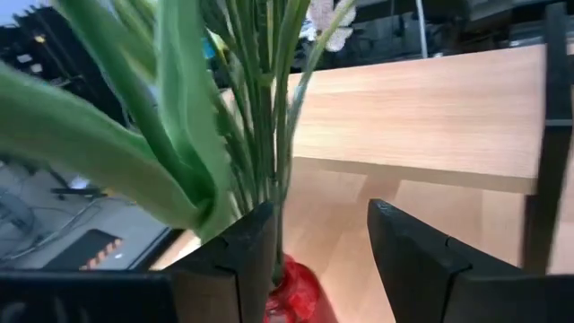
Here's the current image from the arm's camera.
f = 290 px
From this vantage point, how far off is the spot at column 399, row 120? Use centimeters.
23.0 cm
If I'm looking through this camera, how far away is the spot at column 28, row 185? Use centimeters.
304.3 cm
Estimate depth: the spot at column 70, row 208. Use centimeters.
267.2 cm
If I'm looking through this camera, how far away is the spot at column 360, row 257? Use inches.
12.3 in
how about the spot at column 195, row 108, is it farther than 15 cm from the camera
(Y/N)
N
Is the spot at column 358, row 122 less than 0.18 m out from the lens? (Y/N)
N
